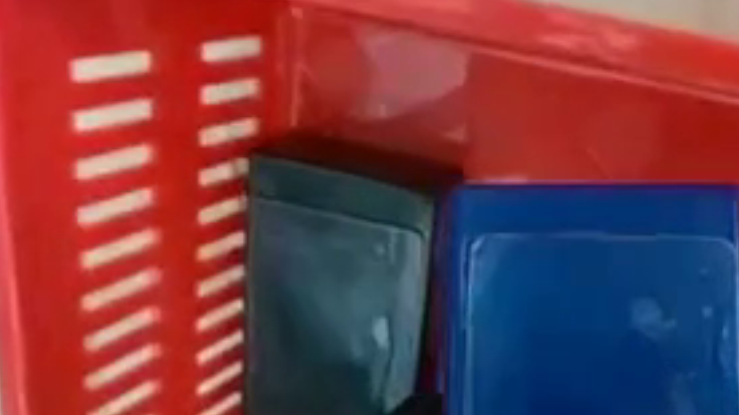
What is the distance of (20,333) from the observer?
132 mm

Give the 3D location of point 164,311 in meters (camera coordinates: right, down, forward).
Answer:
(-0.034, 0.018, 0.157)

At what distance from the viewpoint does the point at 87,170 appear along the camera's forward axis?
13.5cm

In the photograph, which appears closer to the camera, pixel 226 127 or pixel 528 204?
pixel 528 204

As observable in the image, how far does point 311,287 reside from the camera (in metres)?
0.155

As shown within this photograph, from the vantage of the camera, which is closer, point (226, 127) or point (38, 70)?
point (38, 70)

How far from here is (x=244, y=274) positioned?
17.0 cm

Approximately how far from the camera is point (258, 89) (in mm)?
162

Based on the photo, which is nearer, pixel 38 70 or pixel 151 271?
pixel 38 70

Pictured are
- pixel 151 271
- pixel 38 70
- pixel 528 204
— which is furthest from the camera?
pixel 151 271

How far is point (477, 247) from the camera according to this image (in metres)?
0.098

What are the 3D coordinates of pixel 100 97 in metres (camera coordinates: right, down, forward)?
(-0.037, -0.015, 0.133)

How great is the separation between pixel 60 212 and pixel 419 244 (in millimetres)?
53

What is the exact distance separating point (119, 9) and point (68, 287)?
0.041 metres

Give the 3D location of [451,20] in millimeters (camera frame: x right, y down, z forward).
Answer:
(9, -20, 94)

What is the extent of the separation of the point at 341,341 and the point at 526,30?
80 mm

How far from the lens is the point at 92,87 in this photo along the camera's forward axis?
13.2 centimetres

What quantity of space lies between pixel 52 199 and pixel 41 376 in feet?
0.089

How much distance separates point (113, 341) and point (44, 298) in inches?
0.71

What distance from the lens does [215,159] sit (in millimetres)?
157

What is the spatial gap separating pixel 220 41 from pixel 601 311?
8.5 cm

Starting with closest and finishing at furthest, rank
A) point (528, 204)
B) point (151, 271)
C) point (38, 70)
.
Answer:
point (528, 204) < point (38, 70) < point (151, 271)

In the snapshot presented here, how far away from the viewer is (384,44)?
0.158m
